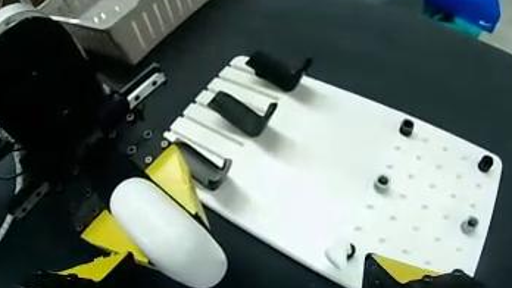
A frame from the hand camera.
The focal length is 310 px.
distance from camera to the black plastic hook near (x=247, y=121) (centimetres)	26.6
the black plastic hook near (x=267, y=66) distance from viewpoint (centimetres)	29.3
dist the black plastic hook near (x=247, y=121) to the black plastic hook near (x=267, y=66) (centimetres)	6.4
